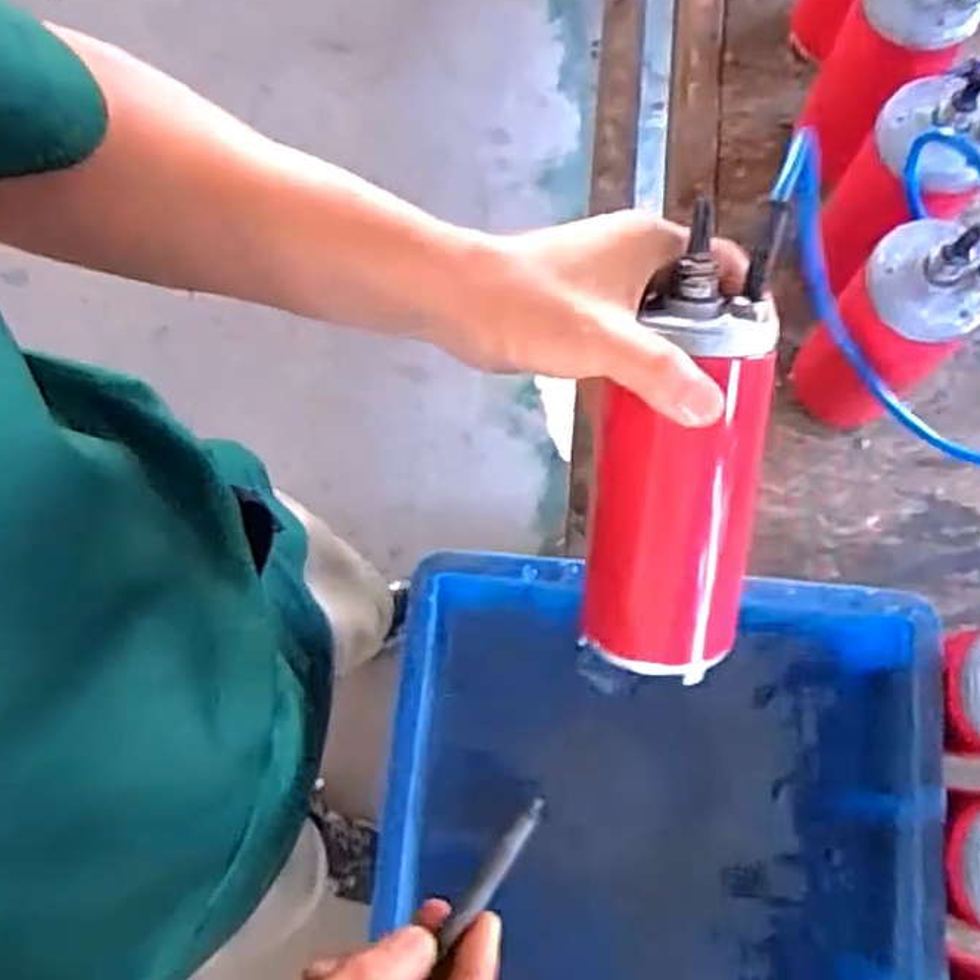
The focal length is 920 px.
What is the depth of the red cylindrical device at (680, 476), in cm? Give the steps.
Opposite edges: (707, 198), (637, 675)
Physical size ≈ 22.8 cm
Apparent size = √((707 - 637)² + (675 - 198)²) = 482 px
Depth = focal length × physical size / apparent size = 920 × 22.8 / 482 = 43.5 cm
